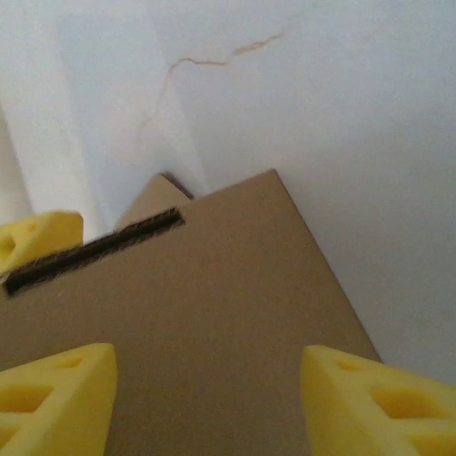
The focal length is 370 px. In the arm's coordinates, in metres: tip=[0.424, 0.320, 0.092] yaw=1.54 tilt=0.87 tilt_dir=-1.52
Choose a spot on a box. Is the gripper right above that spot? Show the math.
Box: at (186, 314)
Spot straight below the gripper: (365, 254)
Gap right in the picture ≈ -0.024 m
Gap up in the picture ≈ -0.009 m
Picture right, in the arm's axes = (cos(yaw), sin(yaw)) = (cos(1.54), sin(1.54)) = (0.031, 1.000)
Picture up, in the arm's axes = (-sin(yaw), cos(yaw)) = (-1.000, 0.031)
Move = gap right × picture right + gap up × picture up = -0.024 × (0.031, 1.000) + (-0.009) × (-1.000, 0.031) = (0.008, -0.024) m
Target = tip + move = (0.424, 0.320) + (0.008, -0.024) = (0.432, 0.296) m
Distance to move = √(0.008² + (-0.024)²) = 0.025 m
Lined up (within 0.02 m)? 0.025 ≥ 0.02, so no
